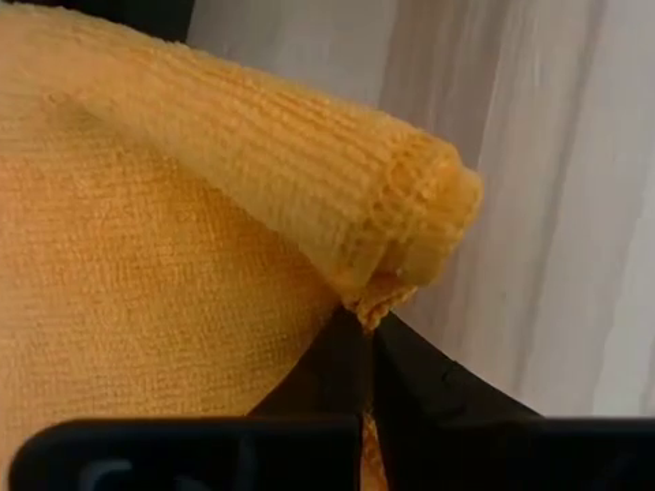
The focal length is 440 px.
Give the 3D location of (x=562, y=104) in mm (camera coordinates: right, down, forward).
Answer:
(60, -36, 112)

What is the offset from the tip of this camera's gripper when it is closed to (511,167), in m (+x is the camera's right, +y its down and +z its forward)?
(0.036, -0.039, 0.004)

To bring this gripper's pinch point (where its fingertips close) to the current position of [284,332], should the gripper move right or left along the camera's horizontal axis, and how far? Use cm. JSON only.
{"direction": "left", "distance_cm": 2.2}

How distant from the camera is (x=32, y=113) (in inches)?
3.66

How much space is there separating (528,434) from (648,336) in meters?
0.11

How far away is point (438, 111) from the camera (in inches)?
4.36

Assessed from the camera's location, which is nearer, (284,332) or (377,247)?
(377,247)

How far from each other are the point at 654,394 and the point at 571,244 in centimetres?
5.0

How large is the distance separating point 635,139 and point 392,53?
6.7 cm

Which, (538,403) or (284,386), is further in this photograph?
(538,403)

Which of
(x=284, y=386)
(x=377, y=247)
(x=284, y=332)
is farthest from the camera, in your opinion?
(x=284, y=332)

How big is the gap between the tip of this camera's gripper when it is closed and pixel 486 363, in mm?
35

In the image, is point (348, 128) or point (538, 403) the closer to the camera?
point (348, 128)

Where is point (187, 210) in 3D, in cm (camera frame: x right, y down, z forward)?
(-3.2, -0.8, 10.0)

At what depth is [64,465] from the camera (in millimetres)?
35

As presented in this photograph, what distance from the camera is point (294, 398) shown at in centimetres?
6.2

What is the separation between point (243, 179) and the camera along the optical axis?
8.7cm

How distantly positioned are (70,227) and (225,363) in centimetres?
4.7

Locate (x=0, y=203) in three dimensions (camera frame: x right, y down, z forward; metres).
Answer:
(-0.072, -0.009, 0.097)

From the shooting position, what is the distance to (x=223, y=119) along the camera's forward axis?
8.5cm

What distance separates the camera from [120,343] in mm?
103

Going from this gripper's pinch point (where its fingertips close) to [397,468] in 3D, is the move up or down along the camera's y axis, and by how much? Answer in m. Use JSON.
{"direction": "down", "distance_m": 0.020}

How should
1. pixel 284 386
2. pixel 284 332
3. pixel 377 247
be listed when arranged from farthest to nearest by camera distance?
pixel 284 332 > pixel 377 247 > pixel 284 386

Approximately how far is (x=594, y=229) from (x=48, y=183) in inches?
5.25

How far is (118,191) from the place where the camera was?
0.10 metres

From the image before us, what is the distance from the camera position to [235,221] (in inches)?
3.99

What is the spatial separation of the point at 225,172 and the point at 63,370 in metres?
0.06
